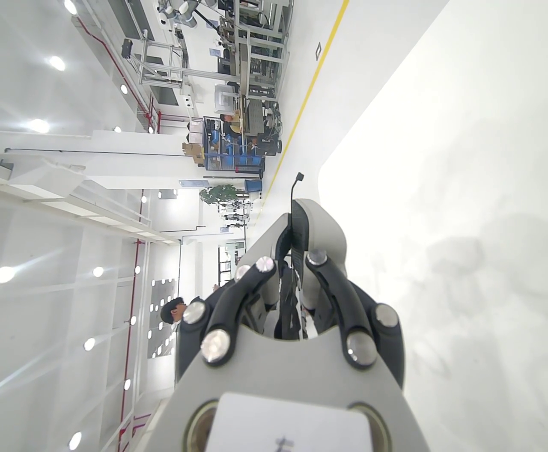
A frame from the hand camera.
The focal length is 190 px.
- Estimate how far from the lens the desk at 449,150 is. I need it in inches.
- 9.1 inches.
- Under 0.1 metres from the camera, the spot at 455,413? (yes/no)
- No.
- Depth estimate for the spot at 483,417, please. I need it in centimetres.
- 19.2 centimetres.
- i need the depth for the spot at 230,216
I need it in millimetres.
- 6867 millimetres.
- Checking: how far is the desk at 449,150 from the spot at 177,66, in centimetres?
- 440.3 centimetres.
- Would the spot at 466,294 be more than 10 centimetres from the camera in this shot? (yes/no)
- Yes.
